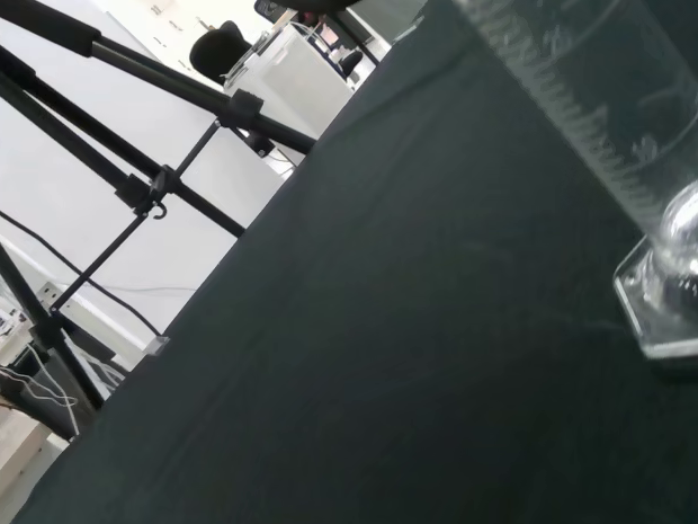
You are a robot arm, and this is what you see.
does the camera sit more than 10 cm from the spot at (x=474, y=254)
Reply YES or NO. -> YES
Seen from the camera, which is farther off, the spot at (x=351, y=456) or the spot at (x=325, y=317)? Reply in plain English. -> Between the spot at (x=351, y=456) and the spot at (x=325, y=317), the one lying at greater depth is the spot at (x=325, y=317).
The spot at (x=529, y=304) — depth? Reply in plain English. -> The z-distance from the camera to the spot at (x=529, y=304) is 21.9 cm.
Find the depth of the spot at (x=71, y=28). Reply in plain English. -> Relative to the camera, the spot at (x=71, y=28) sits at a depth of 70.3 cm.
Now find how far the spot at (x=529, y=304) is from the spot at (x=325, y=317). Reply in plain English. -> Straight-line distance, the spot at (x=325, y=317) to the spot at (x=529, y=304): 14.2 cm.
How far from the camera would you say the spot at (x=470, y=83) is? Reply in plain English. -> The spot at (x=470, y=83) appears at a camera distance of 43.8 cm.
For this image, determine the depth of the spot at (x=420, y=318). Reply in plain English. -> In camera coordinates, the spot at (x=420, y=318) has a depth of 26.8 cm.
